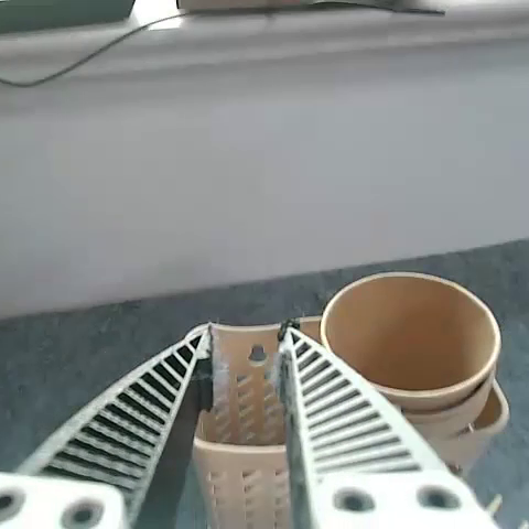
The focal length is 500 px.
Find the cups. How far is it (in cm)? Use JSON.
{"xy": [411, 335], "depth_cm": 26.2}
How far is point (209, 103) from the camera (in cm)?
39.5
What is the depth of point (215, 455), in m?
0.228
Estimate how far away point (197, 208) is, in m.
0.465
